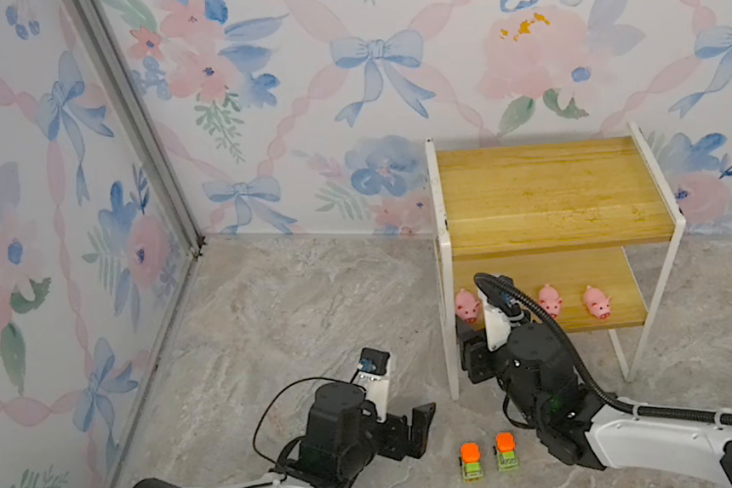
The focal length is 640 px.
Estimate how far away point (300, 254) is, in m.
1.205
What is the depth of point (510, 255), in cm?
76.6
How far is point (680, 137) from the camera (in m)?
1.087
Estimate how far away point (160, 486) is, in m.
0.505
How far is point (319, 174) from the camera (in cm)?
115.1
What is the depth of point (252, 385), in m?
1.023
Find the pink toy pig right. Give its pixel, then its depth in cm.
(597, 302), 89.4 cm
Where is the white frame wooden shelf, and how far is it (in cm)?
(594, 225), 78.2 cm
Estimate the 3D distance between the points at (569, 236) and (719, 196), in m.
0.550
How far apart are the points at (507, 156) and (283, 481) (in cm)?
50.1
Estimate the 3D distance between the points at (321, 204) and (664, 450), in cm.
82.3
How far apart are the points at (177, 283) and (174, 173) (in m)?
0.212
